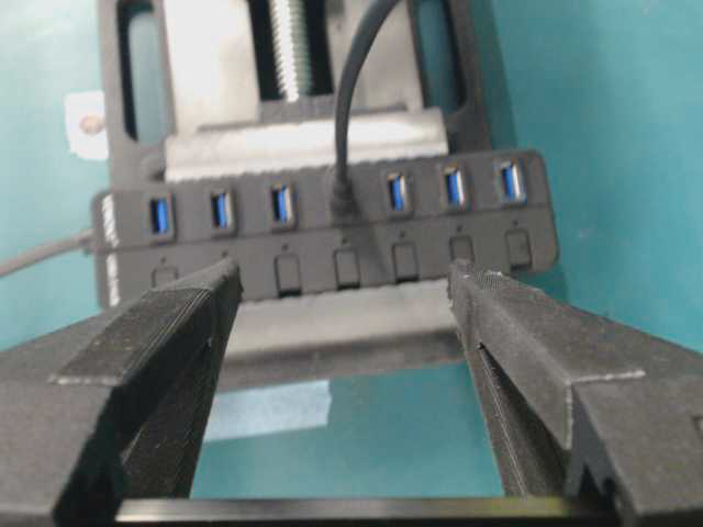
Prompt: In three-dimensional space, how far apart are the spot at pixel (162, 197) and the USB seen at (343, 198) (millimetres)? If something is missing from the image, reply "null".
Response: 64 millimetres.

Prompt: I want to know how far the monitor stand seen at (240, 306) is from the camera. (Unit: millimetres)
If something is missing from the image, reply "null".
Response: null

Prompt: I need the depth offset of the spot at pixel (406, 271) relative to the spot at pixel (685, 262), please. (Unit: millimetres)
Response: -67 millimetres.

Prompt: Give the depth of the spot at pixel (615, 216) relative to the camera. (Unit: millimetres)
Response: 320 millimetres.

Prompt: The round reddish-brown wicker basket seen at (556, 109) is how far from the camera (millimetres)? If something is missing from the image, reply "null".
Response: null

